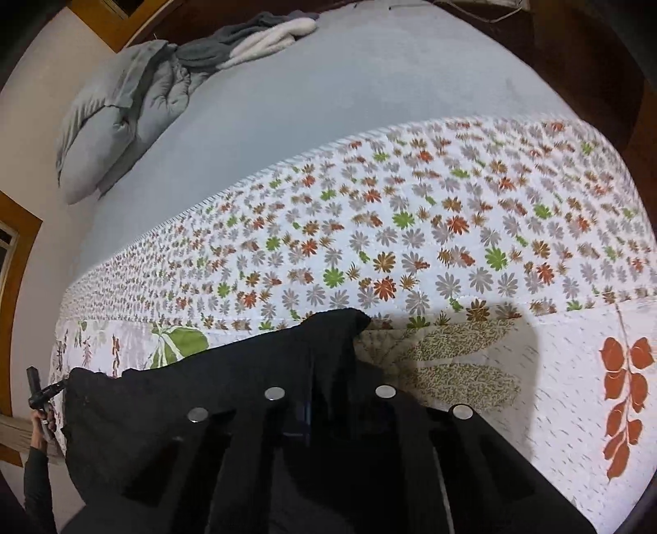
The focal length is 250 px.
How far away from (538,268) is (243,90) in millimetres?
628

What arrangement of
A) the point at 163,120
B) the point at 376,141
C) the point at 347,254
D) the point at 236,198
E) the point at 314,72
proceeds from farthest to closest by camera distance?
the point at 163,120
the point at 314,72
the point at 236,198
the point at 376,141
the point at 347,254

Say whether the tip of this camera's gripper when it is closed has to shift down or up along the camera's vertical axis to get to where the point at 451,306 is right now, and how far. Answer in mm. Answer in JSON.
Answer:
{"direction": "up", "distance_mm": 22}

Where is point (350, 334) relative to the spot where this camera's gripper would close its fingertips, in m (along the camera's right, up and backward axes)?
(0.011, 0.008, -0.001)

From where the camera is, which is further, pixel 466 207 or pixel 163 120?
pixel 163 120

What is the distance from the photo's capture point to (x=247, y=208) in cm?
23.2

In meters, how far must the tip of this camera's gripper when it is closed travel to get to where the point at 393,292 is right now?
0.049

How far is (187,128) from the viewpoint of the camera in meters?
0.505

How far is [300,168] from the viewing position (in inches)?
8.76

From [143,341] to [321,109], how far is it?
367mm

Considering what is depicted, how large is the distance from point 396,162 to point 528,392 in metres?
0.181

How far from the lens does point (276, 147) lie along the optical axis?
25.9 cm

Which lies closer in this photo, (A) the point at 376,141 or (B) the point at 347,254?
(B) the point at 347,254

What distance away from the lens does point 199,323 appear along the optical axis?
20.7 cm

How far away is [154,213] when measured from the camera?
37.8 centimetres

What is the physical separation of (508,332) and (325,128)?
0.820 feet

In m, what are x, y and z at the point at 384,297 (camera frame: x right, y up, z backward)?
(0.033, -0.010, -0.144)

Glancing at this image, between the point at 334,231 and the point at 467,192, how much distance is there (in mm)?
98

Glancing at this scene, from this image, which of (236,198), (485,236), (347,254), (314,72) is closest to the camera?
(485,236)

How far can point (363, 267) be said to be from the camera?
15.7cm

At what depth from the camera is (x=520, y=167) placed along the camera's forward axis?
0.131 meters

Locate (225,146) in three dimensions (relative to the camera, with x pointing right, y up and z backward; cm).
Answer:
(-16.2, 21.2, -33.5)

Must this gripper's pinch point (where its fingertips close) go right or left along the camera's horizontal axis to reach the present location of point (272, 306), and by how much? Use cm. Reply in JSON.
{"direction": "left", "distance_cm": 4.1}

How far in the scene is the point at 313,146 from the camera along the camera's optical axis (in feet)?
0.749

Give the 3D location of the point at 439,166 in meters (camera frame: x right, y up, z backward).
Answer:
(0.082, 0.084, -0.160)

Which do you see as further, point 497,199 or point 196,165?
point 196,165
